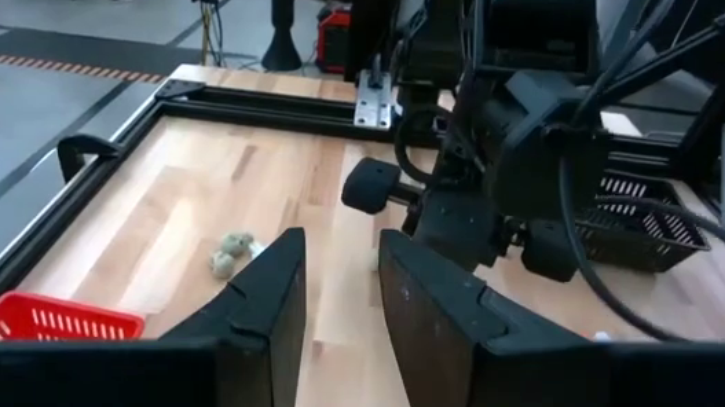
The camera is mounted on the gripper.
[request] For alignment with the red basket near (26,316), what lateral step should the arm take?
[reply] Left: 0.218 m
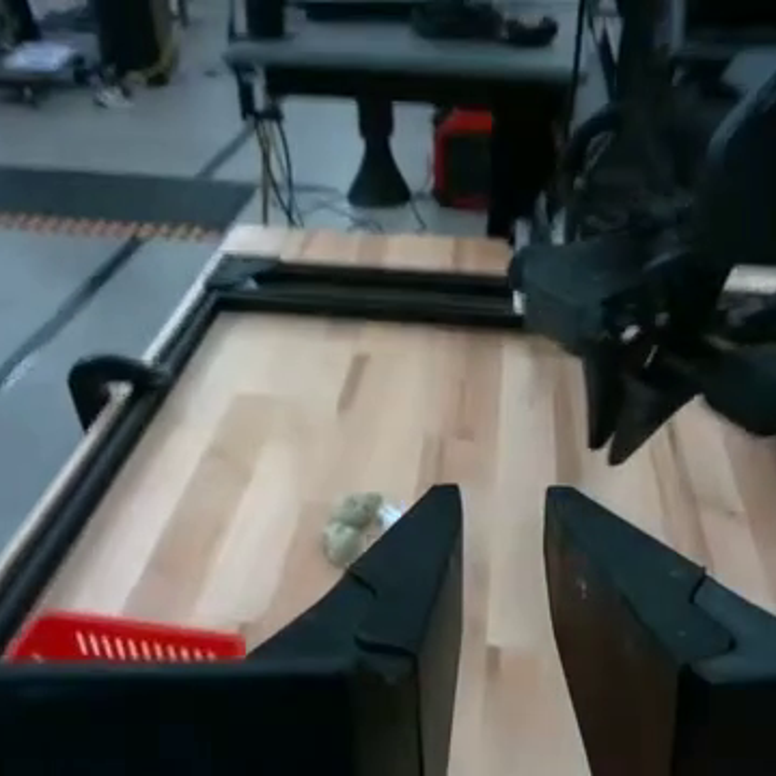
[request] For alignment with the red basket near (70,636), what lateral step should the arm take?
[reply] Left: 0.199 m
